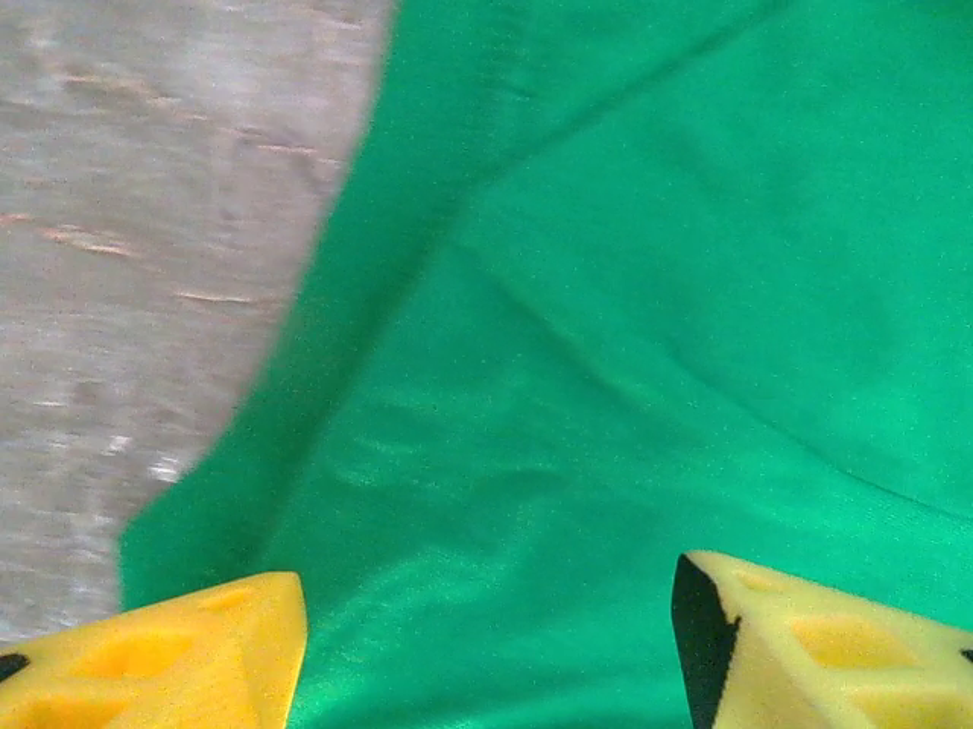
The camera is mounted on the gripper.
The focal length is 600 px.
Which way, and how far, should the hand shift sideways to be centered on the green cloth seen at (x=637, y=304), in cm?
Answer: Right by 2.8 cm
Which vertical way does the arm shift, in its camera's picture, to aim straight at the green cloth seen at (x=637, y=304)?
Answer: Up
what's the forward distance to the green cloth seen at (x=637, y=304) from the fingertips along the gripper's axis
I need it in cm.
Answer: 3.7 cm
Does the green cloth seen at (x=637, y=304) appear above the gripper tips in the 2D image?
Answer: Yes
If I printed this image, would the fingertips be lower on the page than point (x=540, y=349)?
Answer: Yes
